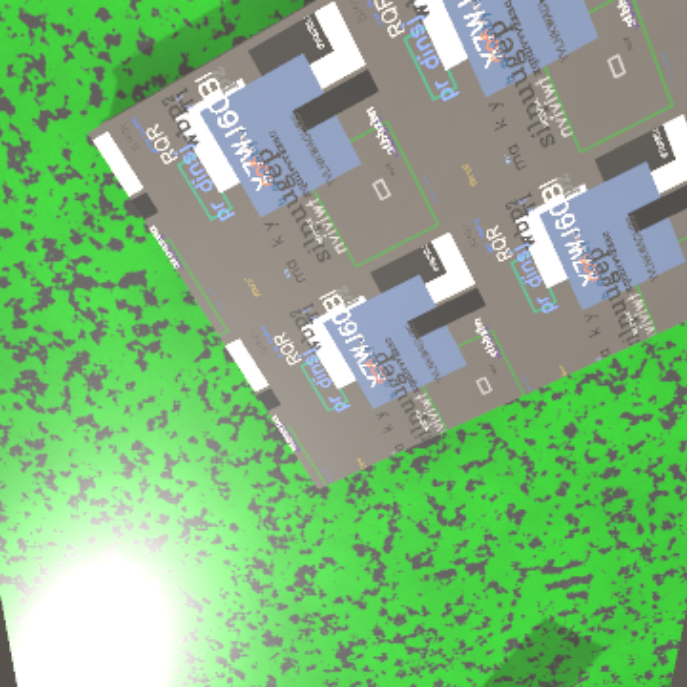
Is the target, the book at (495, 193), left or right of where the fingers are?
It's right for the book at (495, 193).

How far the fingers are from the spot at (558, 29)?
I estimate 24.7 cm.

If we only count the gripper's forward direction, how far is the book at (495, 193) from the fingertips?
23.4 cm along the approach axis.

